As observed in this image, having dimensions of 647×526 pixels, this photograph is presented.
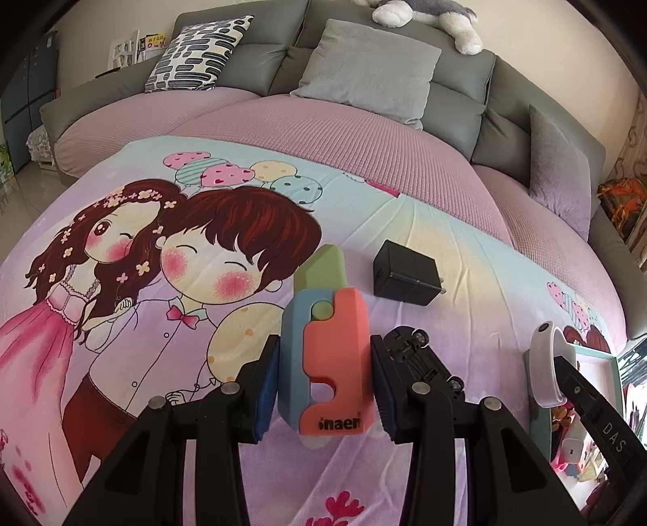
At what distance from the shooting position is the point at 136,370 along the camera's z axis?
123mm

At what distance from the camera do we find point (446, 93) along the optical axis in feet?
2.010

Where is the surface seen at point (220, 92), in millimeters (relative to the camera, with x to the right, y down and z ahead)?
(-348, -638, 623)

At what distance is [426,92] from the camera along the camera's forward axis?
0.566m

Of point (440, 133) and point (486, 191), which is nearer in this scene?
point (486, 191)

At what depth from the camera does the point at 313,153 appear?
1.189ft

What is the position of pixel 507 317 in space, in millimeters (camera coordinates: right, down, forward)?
(201, 41, 213)

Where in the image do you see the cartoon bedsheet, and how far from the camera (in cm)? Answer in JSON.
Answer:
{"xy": [121, 323], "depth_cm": 13.7}

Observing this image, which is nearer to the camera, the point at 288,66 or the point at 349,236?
the point at 349,236

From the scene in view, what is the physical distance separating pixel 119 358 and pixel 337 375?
0.149 metres

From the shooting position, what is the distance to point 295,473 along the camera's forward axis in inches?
4.33

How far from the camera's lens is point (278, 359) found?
0.108 metres

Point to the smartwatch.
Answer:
(548, 364)

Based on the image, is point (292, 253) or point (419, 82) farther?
point (419, 82)

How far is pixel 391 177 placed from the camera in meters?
0.360

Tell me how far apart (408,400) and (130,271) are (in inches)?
8.42

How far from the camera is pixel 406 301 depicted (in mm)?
199

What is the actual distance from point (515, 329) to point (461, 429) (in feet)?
0.710

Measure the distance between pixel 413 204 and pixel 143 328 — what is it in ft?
1.077
